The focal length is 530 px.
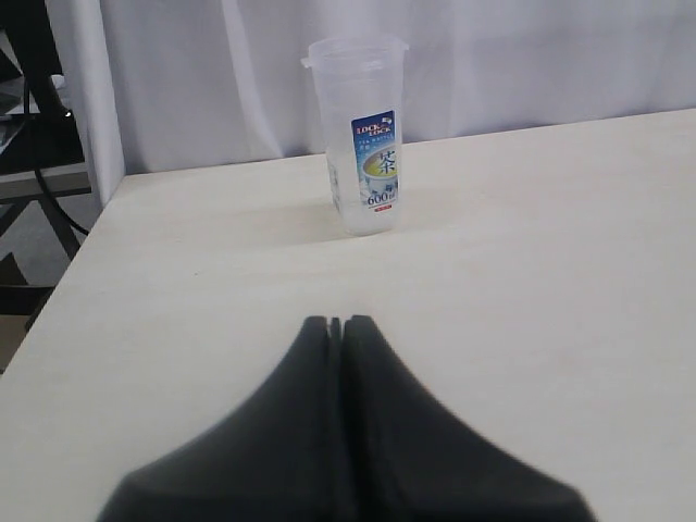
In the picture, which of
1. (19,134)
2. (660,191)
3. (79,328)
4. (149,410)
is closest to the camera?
(149,410)

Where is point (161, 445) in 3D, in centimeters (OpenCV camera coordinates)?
(-11.3, 12.8, 33.1)

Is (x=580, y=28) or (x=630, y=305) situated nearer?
(x=630, y=305)

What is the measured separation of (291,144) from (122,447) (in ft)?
1.416

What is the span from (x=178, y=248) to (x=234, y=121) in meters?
0.198

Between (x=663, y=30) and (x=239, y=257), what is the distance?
56.8 cm

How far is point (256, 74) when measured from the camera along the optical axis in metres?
0.622

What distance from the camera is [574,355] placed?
360 mm

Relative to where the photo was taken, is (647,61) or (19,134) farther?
(19,134)

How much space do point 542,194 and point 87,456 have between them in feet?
1.486

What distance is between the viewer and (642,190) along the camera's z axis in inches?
20.93

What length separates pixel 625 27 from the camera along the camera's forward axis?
64.2 centimetres

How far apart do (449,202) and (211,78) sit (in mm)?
307

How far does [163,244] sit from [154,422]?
22.5 centimetres

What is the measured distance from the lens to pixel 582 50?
651mm

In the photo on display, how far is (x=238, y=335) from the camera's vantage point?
0.408 meters

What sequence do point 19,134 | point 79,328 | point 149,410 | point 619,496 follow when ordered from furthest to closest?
point 19,134
point 79,328
point 149,410
point 619,496

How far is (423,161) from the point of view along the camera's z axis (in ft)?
2.090

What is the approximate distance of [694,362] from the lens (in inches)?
13.59

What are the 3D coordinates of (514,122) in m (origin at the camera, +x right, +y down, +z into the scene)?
(0.217, -0.147, 0.690)

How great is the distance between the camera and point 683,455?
29.3cm

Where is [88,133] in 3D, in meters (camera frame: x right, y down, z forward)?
(-0.293, -0.118, 0.615)

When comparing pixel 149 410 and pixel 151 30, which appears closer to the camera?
pixel 149 410
